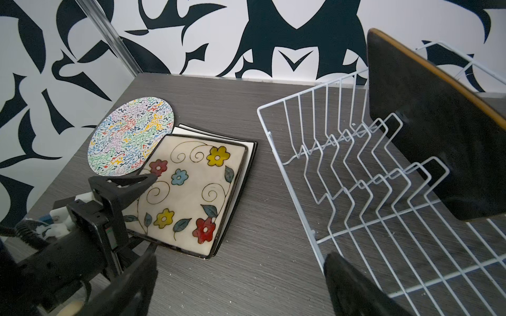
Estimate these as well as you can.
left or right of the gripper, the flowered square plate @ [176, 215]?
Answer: left
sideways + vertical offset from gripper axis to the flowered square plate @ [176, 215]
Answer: left 11.5 centimeters / down 14.2 centimeters
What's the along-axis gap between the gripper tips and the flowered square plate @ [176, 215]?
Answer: 18.5 centimeters
